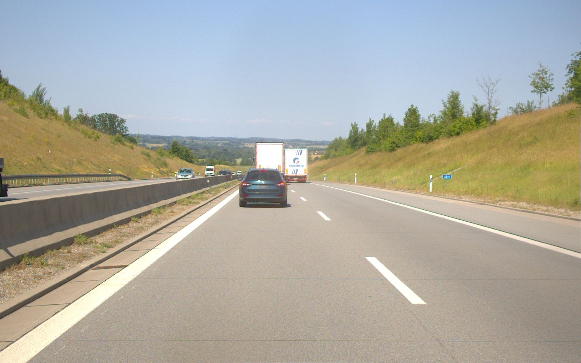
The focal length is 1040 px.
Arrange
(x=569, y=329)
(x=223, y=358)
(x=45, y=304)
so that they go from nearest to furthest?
(x=223, y=358) → (x=569, y=329) → (x=45, y=304)

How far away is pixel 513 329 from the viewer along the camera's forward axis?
383 inches

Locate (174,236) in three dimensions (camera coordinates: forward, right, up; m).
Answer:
(22.53, -2.47, -1.26)

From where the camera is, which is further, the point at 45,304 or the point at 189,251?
the point at 189,251

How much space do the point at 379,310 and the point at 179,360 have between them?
11.2 ft

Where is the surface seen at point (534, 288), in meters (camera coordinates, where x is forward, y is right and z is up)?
(13.22, 3.13, -1.40)

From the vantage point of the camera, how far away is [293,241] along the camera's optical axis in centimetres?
2095

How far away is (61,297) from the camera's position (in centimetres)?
1222

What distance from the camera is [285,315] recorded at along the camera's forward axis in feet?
34.7

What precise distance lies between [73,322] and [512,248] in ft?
37.5

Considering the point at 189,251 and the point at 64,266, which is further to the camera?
the point at 189,251

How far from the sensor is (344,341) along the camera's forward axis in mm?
9065

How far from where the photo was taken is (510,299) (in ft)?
39.6

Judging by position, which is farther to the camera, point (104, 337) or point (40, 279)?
point (40, 279)

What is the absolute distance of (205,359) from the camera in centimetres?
810

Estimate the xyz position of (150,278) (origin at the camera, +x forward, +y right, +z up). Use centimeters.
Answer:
(1390, -185, -135)

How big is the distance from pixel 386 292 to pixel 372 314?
5.96 ft

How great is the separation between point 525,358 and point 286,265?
7.78 m

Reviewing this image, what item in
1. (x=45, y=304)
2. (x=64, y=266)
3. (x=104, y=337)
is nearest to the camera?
(x=104, y=337)

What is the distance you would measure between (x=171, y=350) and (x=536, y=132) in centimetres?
6495

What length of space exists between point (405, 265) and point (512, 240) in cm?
635

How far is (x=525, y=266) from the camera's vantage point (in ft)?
52.1

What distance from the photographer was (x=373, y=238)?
22099 mm
